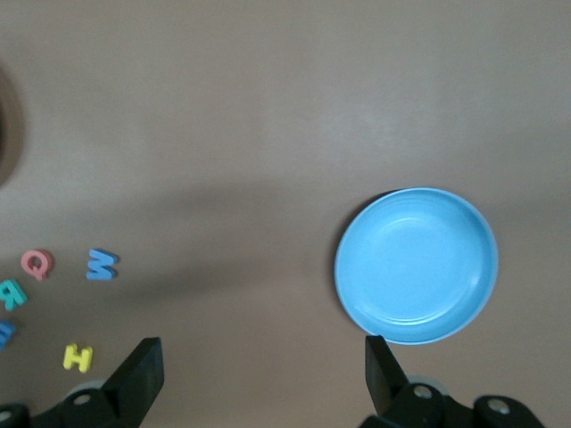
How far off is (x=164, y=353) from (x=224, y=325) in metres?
0.089

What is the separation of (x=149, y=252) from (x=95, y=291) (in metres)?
0.088

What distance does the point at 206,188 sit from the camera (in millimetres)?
425

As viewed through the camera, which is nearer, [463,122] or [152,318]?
[463,122]

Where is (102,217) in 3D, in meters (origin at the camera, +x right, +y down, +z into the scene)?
(-0.231, 0.002, 0.428)

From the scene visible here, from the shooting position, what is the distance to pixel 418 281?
1.443 feet

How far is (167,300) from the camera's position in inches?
17.45

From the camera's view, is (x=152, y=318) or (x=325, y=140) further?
(x=152, y=318)

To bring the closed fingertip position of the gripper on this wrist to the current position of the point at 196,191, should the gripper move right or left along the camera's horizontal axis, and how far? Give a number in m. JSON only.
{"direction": "left", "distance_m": 0.101}

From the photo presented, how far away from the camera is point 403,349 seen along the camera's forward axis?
1.498ft

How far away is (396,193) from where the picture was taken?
1.315 feet

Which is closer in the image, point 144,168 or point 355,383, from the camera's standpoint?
point 144,168

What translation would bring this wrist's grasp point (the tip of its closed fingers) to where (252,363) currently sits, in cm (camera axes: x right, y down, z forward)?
(-3.6, 13.7, 29.3)

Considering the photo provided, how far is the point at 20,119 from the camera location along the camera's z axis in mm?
410

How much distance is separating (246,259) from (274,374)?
0.532 ft

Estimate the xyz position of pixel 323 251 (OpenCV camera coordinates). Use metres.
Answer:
(0.045, 0.045, 0.437)

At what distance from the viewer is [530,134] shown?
42.0 cm

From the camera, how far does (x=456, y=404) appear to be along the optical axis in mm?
106

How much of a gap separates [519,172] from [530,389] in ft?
0.975

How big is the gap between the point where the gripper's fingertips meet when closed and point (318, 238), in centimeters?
27.7

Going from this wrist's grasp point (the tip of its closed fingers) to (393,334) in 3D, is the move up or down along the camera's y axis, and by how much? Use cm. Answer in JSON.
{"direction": "down", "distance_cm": 9.1}

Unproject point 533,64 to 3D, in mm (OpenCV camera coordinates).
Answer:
(295, -181, 409)

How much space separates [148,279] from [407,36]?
0.434 metres

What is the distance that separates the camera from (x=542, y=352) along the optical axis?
0.460 m

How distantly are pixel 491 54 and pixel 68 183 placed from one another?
534mm
